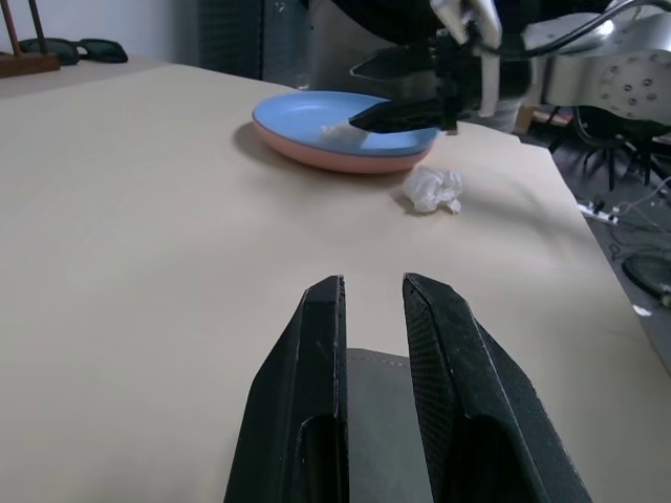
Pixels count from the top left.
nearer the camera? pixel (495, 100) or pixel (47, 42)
pixel (495, 100)
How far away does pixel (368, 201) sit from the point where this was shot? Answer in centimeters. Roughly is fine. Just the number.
34
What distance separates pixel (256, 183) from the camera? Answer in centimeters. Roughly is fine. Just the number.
34
